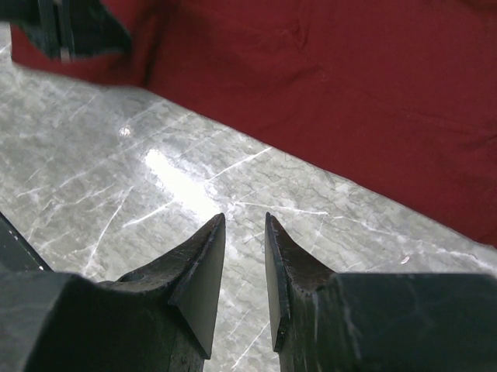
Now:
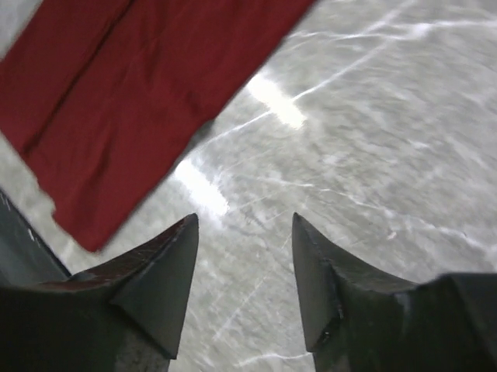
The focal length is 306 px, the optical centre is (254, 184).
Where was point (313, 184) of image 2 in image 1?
[326, 212]
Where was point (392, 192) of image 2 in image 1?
[404, 218]
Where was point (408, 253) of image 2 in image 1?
hidden
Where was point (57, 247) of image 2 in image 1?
hidden
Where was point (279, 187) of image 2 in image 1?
[293, 216]
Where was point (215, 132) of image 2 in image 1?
[228, 162]
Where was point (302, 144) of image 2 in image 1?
[314, 173]
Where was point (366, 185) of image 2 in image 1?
[378, 212]
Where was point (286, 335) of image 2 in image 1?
hidden
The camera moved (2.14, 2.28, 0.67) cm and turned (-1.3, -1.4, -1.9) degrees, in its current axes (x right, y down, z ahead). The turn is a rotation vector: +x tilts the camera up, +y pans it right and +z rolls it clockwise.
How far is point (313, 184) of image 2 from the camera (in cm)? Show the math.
Same point in image 1: (326, 212)
Lens distortion: small
Corrected for the turn = (326, 212) rotated by (1.3, 1.4, 1.9) degrees = (333, 208)
Shift in y = 208 − 184 = 24 px
Pixels from centre = 208 − 184 = 24 px
Depth = (focal length × move down − pixels from centre × move ahead) / shift = (306 × 2.28 − 24 × 0.67) / 24 = (697.68 − 16.08) / 24 = 681.6 / 24 = 28.4 cm
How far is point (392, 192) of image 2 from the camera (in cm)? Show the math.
Same point in image 1: (404, 218)
Lens distortion: small
Corrected for the turn = (404, 218) rotated by (1.3, 1.4, 1.9) degrees = (412, 216)
Shift in y = 216 − 192 = 24 px
Pixels from centre = 216 − 184 = 32 px
Depth = (focal length × move down − pixels from centre × move ahead) / shift = (306 × 2.28 − 32 × 0.67) / 24 = (697.68 − 21.44) / 24 = 676.24 / 24 = 28.2 cm
